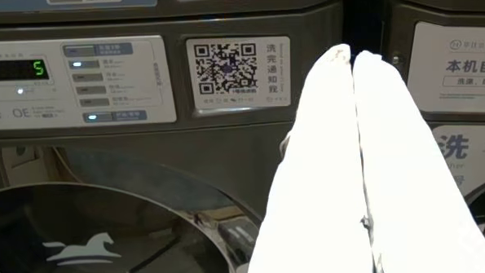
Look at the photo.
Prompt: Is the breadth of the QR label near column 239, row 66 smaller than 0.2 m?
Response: Yes.

